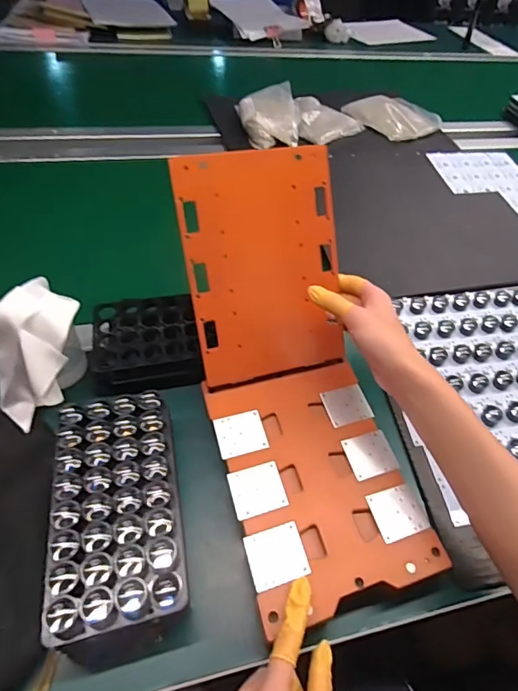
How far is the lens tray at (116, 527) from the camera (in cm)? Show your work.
Endpoints: (110, 397), (110, 653)
True size ≈ 22.5 cm
Size in the image = 653 - 397 = 256 px
Focal length ≈ 460 px
Depth = focal length · true size / size in the image = 460 · 22.5 / 256 = 40.4 cm
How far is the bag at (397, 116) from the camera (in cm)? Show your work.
Endpoints: (341, 107), (441, 127)
True size ≈ 22.6 cm
Size in the image = √((441 - 341)² + (127 - 107)²) = 102 px
Depth = focal length · true size / size in the image = 460 · 22.6 / 102 = 101.9 cm
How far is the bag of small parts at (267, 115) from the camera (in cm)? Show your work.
Endpoints: (274, 84), (291, 146)
True size ≈ 13.1 cm
Size in the image = √((291 - 274)² + (146 - 84)²) = 64 px
Depth = focal length · true size / size in the image = 460 · 13.1 / 64 = 94.2 cm
